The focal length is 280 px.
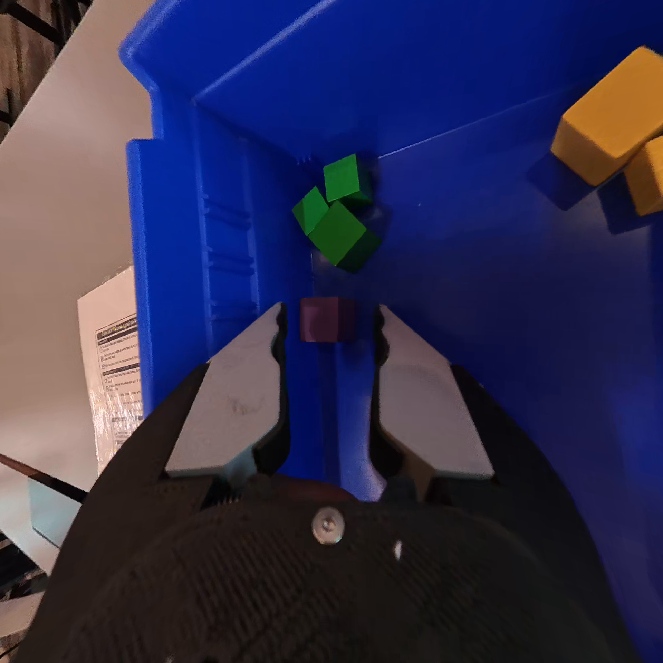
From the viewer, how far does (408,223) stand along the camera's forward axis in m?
0.153

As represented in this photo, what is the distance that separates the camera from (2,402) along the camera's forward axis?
56.3cm

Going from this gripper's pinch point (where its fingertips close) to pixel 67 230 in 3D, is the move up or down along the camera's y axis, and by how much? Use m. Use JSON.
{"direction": "up", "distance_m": 0.120}

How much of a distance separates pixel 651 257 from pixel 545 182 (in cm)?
5.0

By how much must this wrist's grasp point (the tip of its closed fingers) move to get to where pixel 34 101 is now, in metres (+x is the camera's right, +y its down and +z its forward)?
(-0.437, -0.324, 0.257)

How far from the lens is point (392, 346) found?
0.330 ft

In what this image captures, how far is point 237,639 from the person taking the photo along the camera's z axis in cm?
3.8

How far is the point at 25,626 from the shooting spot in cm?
224.7

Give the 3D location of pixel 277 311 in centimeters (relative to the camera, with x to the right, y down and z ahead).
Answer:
(-2.4, -0.9, 12.1)

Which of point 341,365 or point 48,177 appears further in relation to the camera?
point 48,177

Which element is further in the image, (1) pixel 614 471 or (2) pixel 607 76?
(1) pixel 614 471

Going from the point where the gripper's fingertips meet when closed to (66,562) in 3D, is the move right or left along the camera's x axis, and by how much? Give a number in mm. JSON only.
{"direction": "left", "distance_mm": 46}

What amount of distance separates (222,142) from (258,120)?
1.9 cm

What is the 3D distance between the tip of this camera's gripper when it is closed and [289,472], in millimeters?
98

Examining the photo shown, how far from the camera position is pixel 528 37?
0.099 meters

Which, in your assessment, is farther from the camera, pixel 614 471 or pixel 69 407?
pixel 69 407

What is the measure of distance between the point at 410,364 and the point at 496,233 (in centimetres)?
8.8

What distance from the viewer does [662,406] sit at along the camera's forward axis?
0.108 m

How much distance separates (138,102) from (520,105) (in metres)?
0.340

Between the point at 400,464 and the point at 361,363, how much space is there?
10.2 centimetres

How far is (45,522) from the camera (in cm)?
46.8

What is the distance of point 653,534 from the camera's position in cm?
11.1

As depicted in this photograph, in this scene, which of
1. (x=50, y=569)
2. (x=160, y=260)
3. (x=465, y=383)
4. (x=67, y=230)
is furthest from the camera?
(x=50, y=569)

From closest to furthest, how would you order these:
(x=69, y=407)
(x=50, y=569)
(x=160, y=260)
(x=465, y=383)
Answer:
1. (x=465, y=383)
2. (x=160, y=260)
3. (x=69, y=407)
4. (x=50, y=569)

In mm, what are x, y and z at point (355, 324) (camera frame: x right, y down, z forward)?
(14, -4, 166)

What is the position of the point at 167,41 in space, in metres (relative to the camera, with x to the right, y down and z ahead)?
(-0.056, -0.099, 0.095)

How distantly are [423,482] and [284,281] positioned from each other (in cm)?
12.3
